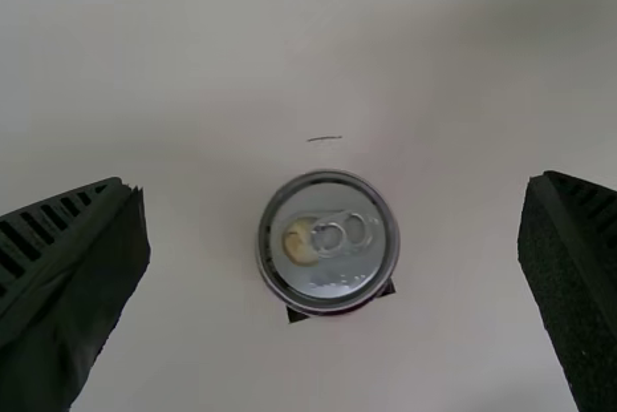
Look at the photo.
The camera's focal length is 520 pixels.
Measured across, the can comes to 9.4 cm.
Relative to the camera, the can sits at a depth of 33.6 cm.
